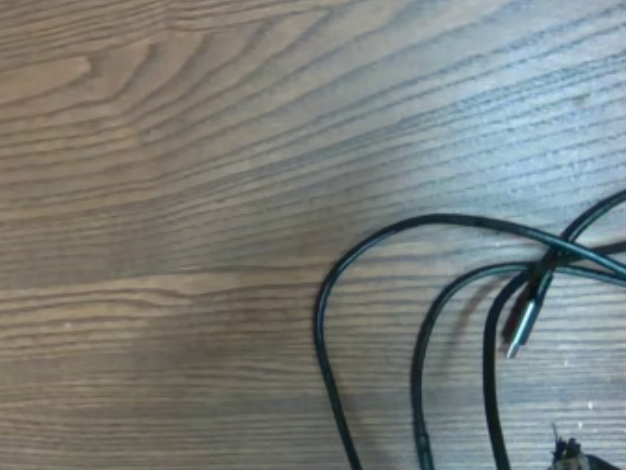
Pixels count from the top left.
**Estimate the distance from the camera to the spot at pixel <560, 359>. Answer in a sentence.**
The spot at pixel <560, 359> appears at a camera distance of 291 mm.

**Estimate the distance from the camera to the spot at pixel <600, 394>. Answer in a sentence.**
The spot at pixel <600, 394> appears at a camera distance of 289 mm.

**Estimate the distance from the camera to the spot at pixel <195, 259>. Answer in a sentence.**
The spot at pixel <195, 259> appears at a camera distance of 317 mm.

